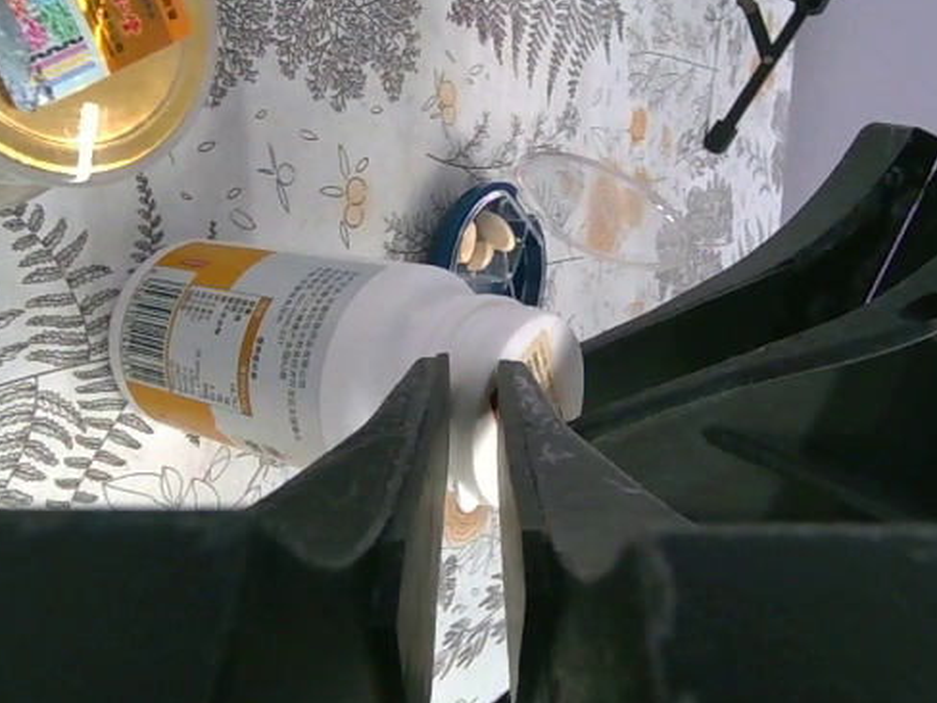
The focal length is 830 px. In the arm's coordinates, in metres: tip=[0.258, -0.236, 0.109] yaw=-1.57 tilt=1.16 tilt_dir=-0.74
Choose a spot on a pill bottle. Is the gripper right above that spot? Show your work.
Pill bottle: at (269, 340)
Where the gripper would land: (368, 360)
Error right in the image ≈ -0.005 m
Error up in the image ≈ 0.002 m
Image right, in the arm's axes = (cos(yaw), sin(yaw)) = (cos(-1.57), sin(-1.57)) = (0.001, -1.000)
Image up, in the arm's axes = (-sin(yaw), cos(yaw)) = (1.000, 0.001)
Move = error right * image right + error up * image up = -0.005 * (0.001, -1.000) + 0.002 * (1.000, 0.001) = (0.002, 0.005) m
New position = tip + move = (0.258, -0.236) + (0.002, 0.005) = (0.260, -0.231) m
Distance to move = sqrt(0.002^2 + 0.005^2) = 0.005 m
Lined up (within 0.02 m)? 0.005 < 0.02, so yes
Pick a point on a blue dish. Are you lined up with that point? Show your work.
Blue dish: at (513, 275)
Where the gripper would land: (368, 360)
Error right in the image ≈ 0.165 m
Error up in the image ≈ -0.007 m, ignoring height (the point only appears above the landing spot because of the viewpoint)
Image right, in the arm's axes = (cos(yaw), sin(yaw)) = (cos(-1.57), sin(-1.57)) = (0.001, -1.000)
Image up, in the arm's axes = (-sin(yaw), cos(yaw)) = (1.000, 0.001)
Move = error right * image right + error up * image up = 0.165 * (0.001, -1.000) + (-0.007) * (1.000, 0.001) = (-0.007, -0.165) m
New position = tip + move = (0.258, -0.236) + (-0.007, -0.165) = (0.251, -0.401) m
Distance to move = sqrt((-0.007)^2 + (-0.165)^2) = 0.165 m
Lined up (within 0.02 m)? 0.165 >= 0.02, so no
